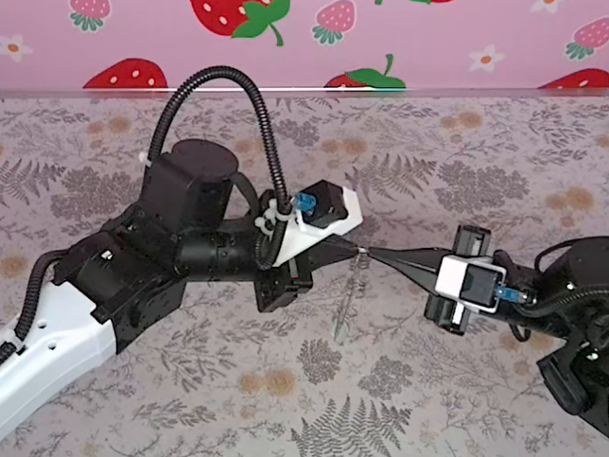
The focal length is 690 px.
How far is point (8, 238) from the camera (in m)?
1.056
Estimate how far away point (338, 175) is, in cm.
113.9
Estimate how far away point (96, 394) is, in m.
0.901
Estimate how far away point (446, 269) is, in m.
0.574
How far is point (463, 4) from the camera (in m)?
1.138
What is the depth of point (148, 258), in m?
0.550
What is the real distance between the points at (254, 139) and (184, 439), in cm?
50.4
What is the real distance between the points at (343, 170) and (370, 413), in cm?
40.1
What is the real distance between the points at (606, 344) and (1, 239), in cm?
83.5
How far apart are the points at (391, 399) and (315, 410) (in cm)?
10.1
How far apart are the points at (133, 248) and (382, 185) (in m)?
0.637
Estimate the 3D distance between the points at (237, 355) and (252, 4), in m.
0.558
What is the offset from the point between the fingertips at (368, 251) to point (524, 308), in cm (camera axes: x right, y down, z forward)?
11.0, 3.1, -11.6
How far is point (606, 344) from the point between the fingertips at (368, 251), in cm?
22.9
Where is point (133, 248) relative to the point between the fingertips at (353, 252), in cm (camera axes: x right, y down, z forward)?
-19.2, -2.0, -13.0
